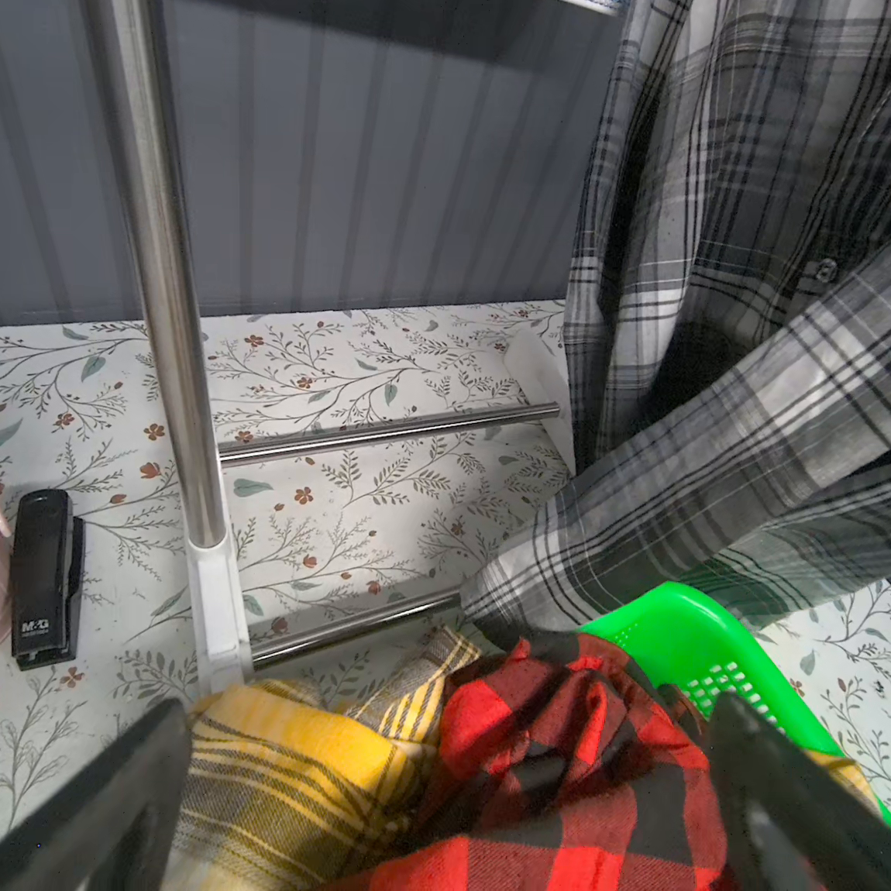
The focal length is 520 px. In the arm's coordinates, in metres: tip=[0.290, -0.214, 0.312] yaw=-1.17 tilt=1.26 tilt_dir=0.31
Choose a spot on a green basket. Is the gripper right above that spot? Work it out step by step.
Green basket: pixel (695, 650)
Spot straight below the gripper: (330, 865)
Error right in the image ≈ 0.249 m
Error up in the image ≈ 0.126 m
Image right, in the arm's axes = (cos(yaw), sin(yaw)) = (cos(-1.17), sin(-1.17)) = (0.390, -0.921)
Image up, in the arm's axes = (-sin(yaw), cos(yaw)) = (0.921, 0.390)
Move = error right × image right + error up × image up = 0.249 × (0.390, -0.921) + 0.126 × (0.921, 0.390) = (0.213, -0.180) m
Goal = tip + move = (0.290, -0.214) + (0.213, -0.180) = (0.503, -0.394) m
Distance to move = √(0.213² + (-0.180)²) = 0.279 m
Lined up (within 0.02 m)? 0.279 ≥ 0.02, so no
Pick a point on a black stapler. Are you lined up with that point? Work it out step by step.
Black stapler: pixel (49, 531)
Spot straight below the gripper: (330, 865)
Error right in the image ≈ -0.199 m
Error up in the image ≈ 0.164 m
Image right, in the arm's axes = (cos(yaw), sin(yaw)) = (cos(-1.17), sin(-1.17)) = (0.390, -0.921)
Image up, in the arm's axes = (-sin(yaw), cos(yaw)) = (0.921, 0.390)
Move = error right × image right + error up × image up = -0.199 × (0.390, -0.921) + 0.164 × (0.921, 0.390) = (0.073, 0.247) m
Goal = tip + move = (0.290, -0.214) + (0.073, 0.247) = (0.363, 0.033) m
Distance to move = √(0.073² + 0.247²) = 0.258 m
Lined up (within 0.02 m)? 0.258 ≥ 0.02, so no
